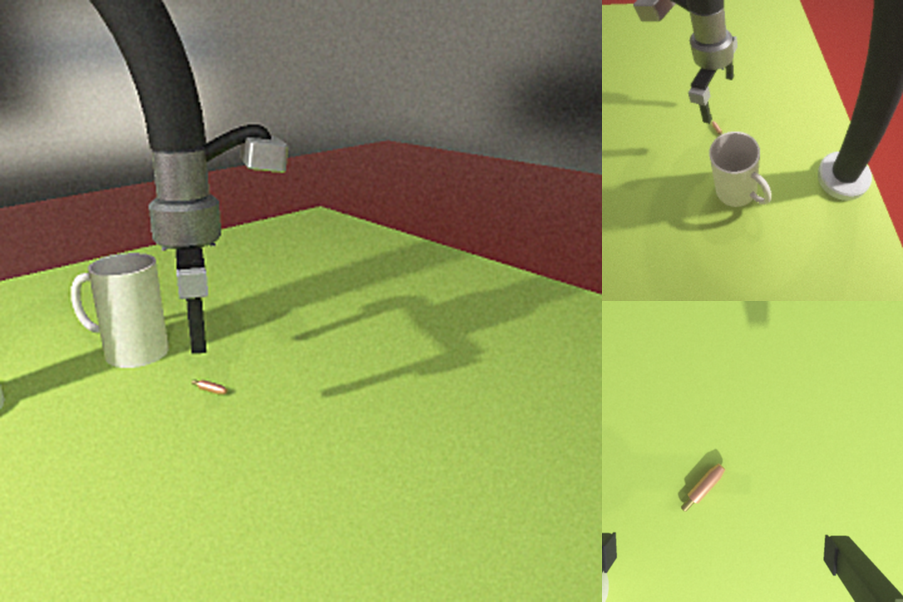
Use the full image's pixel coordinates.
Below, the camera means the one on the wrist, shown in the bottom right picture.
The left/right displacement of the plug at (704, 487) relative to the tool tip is 0.012 m to the left.
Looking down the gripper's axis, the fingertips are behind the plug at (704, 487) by 0.070 m.
